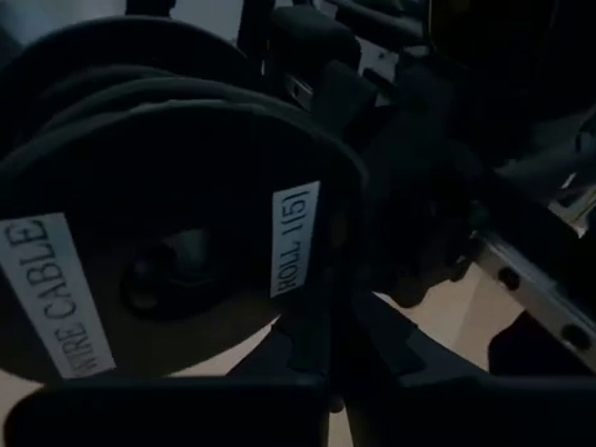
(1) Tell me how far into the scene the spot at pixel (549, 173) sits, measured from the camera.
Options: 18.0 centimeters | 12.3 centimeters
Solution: 12.3 centimeters
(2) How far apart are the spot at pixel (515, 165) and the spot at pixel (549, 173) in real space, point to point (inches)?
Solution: 0.4 inches
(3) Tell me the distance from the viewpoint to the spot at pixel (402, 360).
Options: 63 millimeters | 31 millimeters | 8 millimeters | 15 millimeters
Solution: 63 millimeters
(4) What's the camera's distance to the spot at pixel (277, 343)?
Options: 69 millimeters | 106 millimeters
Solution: 69 millimeters
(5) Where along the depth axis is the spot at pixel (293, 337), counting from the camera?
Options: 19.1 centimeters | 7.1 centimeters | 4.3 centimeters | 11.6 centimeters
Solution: 7.1 centimeters
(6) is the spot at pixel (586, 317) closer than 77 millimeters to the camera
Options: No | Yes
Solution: No
